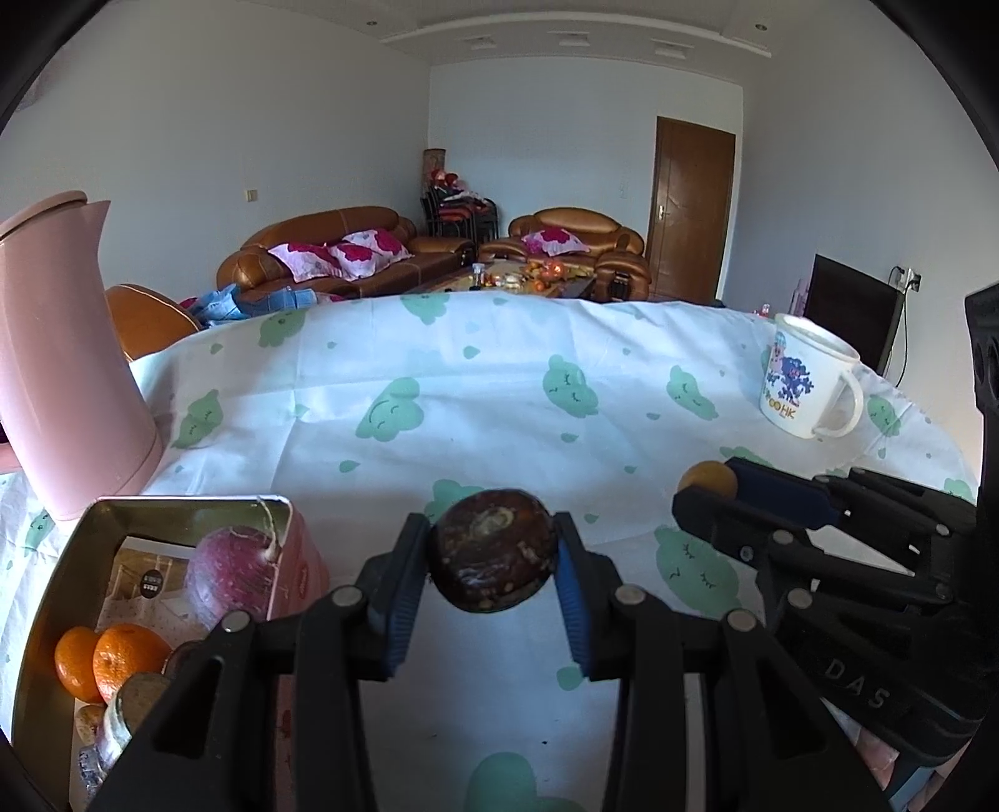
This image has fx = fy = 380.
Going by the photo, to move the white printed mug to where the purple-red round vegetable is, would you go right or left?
left

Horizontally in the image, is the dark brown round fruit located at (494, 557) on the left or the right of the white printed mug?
left

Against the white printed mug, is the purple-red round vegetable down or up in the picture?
down

